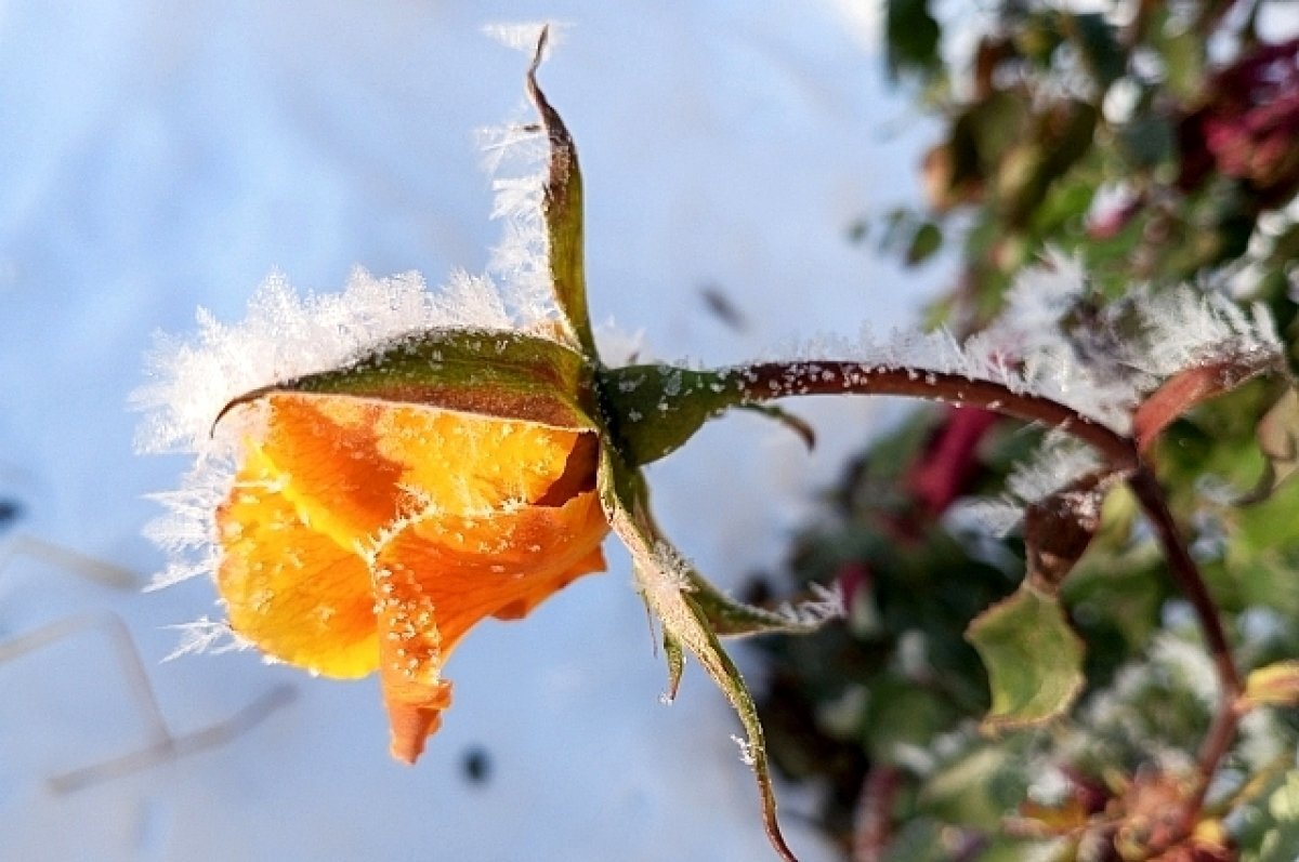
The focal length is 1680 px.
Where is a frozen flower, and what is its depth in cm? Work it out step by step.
Position in the image: (401, 536)
Edges: (217, 575), (595, 501)
Span in pixels = sqrt((595 - 217)^2 + (575 - 501)^2) = 385 px
Real span: about 3.0 cm
Distance from the camera = focal length * real span / span in pixels = 1680 * 3.0 / 385 = 13.1 cm
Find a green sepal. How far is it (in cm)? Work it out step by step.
Position in the image: (461, 378)
Edges: (230, 401), (589, 381)
Span in pixels = sqrt((589 - 230)^2 + (401 - 381)^2) = 360 px
Real span: about 2.8 cm
Distance from the camera = focal length * real span / span in pixels = 1680 * 2.8 / 360 = 13.1 cm
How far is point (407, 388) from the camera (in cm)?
12.5
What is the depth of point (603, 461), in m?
0.137
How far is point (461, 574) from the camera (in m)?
0.133
